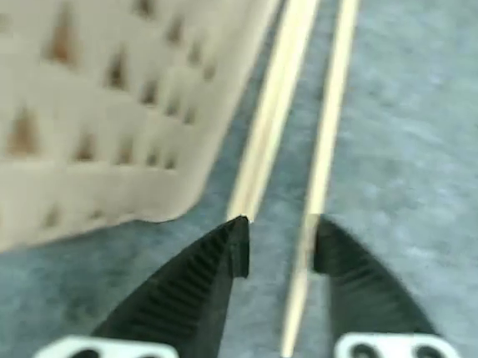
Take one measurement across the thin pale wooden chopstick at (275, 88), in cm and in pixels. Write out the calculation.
True size ~ 1.2 cm
Edge pixels: (263, 85), (291, 93)
Apparent size = sqrt((291 - 263)**2 + (93 - 85)**2) = 29 px
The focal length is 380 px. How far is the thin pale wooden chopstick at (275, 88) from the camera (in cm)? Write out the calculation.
Distance from the camera = focal length * true size / apparent size = 380 * 1.2 / 29 = 15.7 cm
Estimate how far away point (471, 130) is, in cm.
14.8
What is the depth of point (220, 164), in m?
0.157
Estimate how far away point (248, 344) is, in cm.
14.9
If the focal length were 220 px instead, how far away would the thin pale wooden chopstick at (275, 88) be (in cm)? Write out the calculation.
Distance from the camera = focal length * true size / apparent size = 220 * 1.2 / 29 = 9.1 cm
